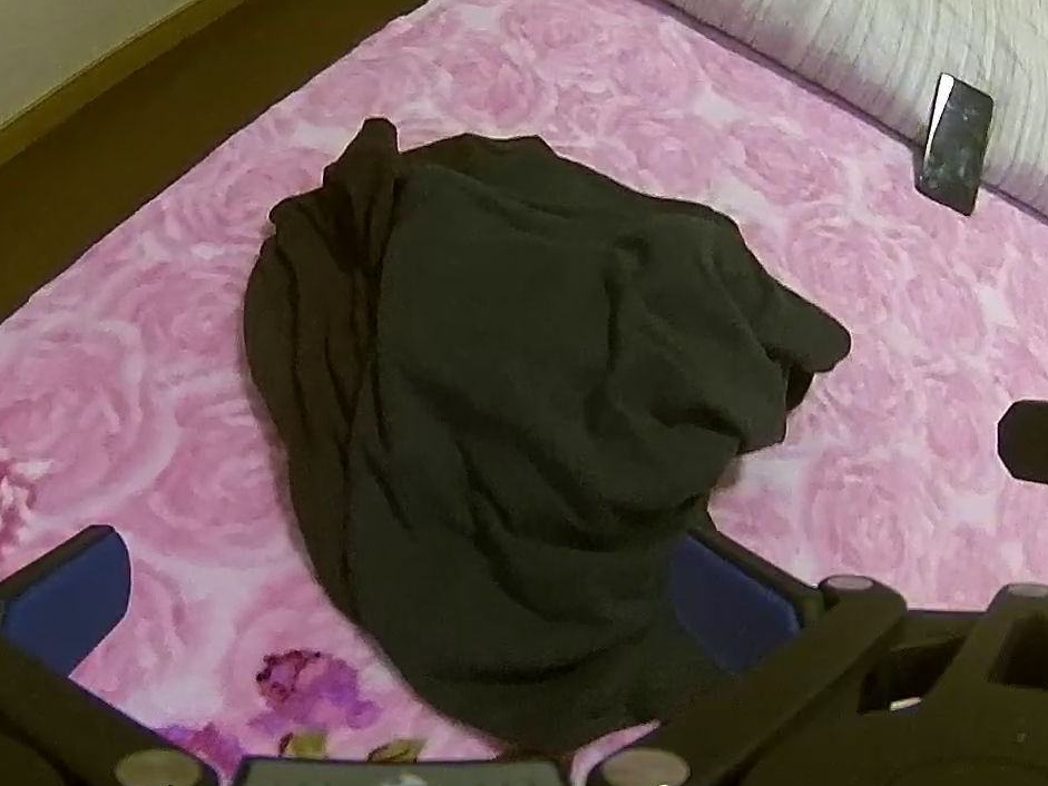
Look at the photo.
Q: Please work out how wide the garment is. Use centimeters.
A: Around 29.4 cm
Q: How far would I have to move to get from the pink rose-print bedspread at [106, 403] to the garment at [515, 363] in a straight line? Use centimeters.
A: Around 24.5 cm
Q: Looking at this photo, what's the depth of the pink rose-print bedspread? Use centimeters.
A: Around 48.8 cm
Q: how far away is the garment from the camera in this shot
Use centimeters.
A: Around 45.6 cm
